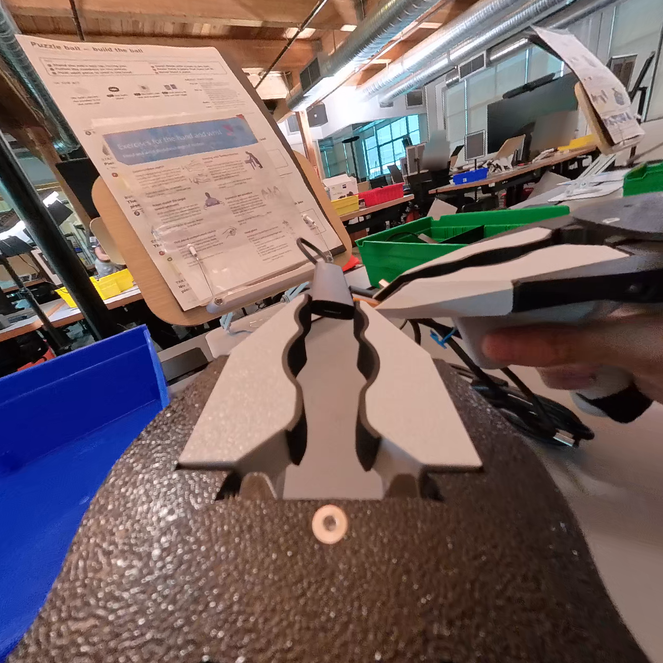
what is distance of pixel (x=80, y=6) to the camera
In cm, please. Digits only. 278.7
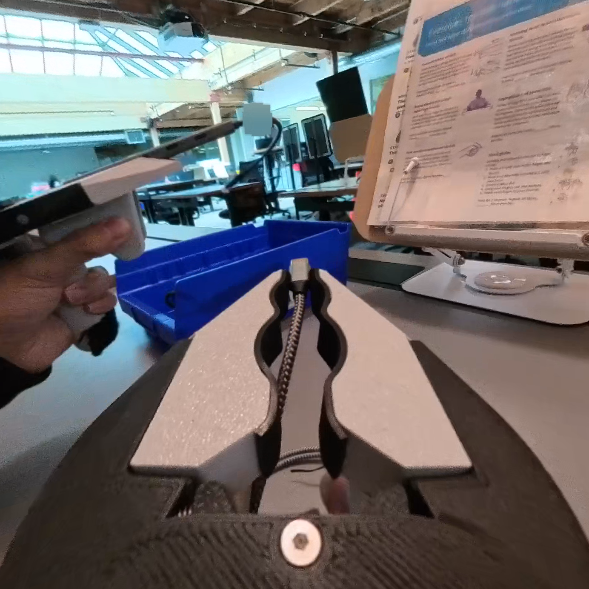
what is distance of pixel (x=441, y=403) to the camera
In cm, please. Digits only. 7.5
